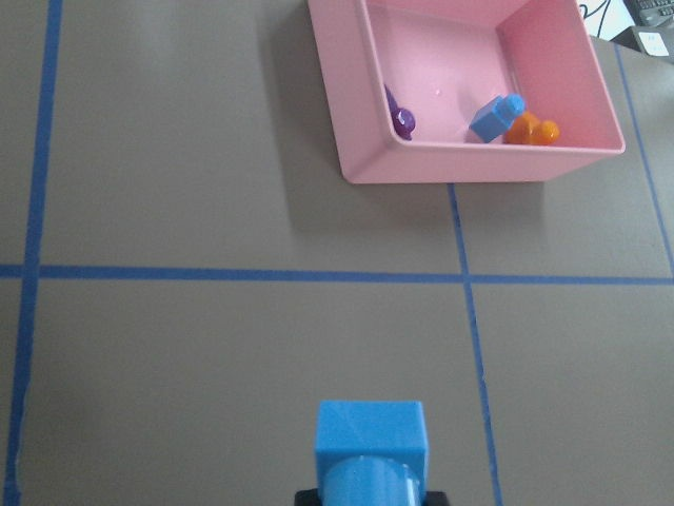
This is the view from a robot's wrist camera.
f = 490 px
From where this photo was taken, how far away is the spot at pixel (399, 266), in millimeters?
495 millimeters

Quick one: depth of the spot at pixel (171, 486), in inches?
13.9 inches

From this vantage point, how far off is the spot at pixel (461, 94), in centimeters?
60.3 centimeters

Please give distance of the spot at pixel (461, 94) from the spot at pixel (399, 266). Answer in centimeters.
25.2 centimeters

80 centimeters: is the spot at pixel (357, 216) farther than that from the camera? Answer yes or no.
no

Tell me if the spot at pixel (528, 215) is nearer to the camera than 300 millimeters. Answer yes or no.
no

